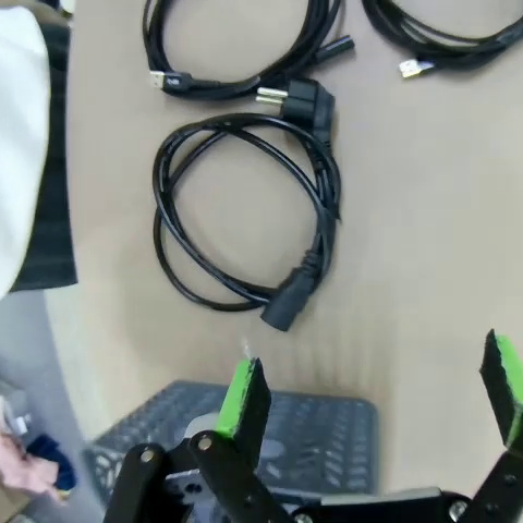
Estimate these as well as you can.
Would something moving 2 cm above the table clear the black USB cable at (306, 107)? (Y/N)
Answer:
N
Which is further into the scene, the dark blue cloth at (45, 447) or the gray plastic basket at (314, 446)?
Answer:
The dark blue cloth is further away.
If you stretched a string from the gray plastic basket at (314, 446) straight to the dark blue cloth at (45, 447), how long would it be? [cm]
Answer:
I'd say 230.3 cm.
